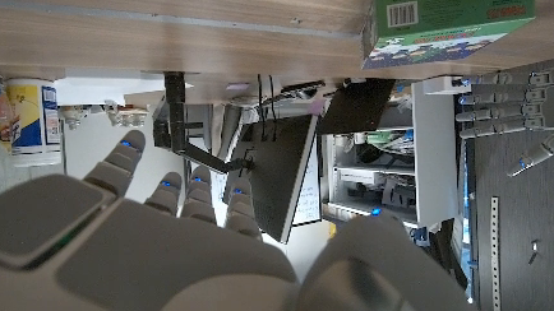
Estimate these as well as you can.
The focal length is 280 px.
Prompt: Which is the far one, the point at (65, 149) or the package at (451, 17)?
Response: The point at (65, 149).

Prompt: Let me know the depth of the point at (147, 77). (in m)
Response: 0.7 metres.

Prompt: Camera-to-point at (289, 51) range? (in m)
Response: 0.5 metres.

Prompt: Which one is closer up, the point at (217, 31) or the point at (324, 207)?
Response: The point at (217, 31).

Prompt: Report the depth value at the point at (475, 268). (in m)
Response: 2.2 metres.

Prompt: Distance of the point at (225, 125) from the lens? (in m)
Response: 1.7 metres.

